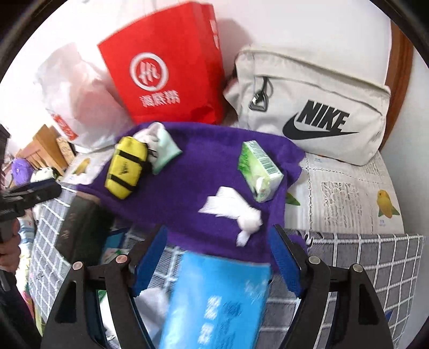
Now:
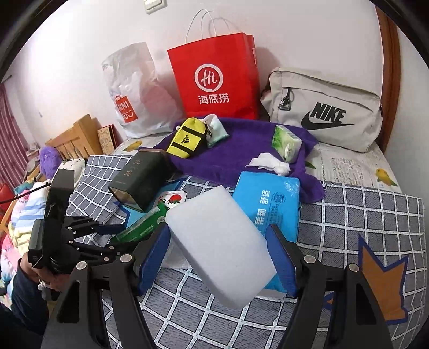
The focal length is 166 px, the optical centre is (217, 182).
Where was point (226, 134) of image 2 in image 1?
[177, 151]
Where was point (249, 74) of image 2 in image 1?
[206, 59]
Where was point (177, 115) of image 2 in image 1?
[122, 122]
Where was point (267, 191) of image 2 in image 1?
[217, 297]
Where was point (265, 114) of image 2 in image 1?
[232, 110]
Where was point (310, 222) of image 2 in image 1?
[281, 299]
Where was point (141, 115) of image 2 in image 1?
[79, 132]
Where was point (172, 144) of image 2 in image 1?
[109, 177]
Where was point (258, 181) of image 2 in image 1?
[206, 278]
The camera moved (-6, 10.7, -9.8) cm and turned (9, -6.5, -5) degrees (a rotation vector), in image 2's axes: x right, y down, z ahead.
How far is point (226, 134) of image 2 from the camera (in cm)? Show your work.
Match in image 1: (177, 151)
Lens distortion: small
Corrected for the turn = (177, 151) rotated by (-9, 6.5, 5) degrees = (199, 175)
Parallax in y = 175 - 134 = 41 px
Pixels from centre = 175 - 182 = -7 px
Depth = (focal length * move down - pixels from centre * move ahead) / parallax = (166 * 10.7 - (-7) * (-9.8)) / 41 = (1776.2 - 68.6) / 41 = 1707.6 / 41 = 41.6 cm
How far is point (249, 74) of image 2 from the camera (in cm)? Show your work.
Match in image 1: (206, 59)
Lens distortion: too large to triangulate
Estimated depth ≈ 35.0 cm
